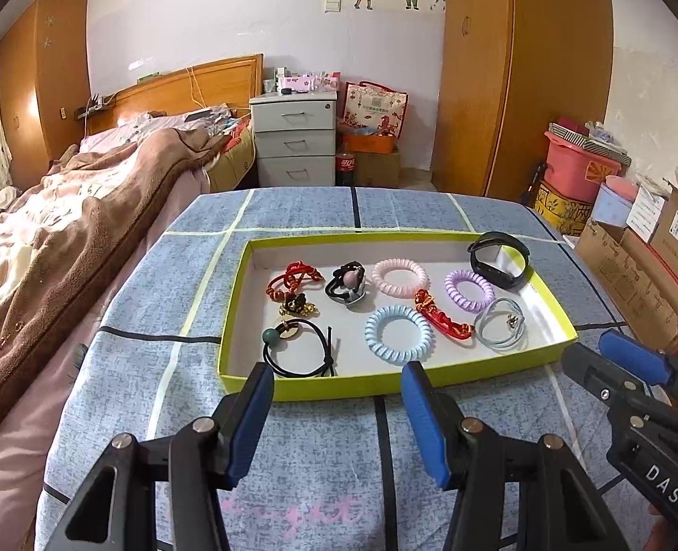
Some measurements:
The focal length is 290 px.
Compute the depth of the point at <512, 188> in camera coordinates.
approx. 100.1 centimetres

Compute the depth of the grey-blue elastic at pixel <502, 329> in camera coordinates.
approx. 22.7 centimetres

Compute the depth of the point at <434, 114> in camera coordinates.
approx. 155.0 centimetres

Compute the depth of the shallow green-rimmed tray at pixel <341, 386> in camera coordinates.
approx. 16.6 centimetres

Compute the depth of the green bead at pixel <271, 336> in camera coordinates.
approx. 20.8 centimetres

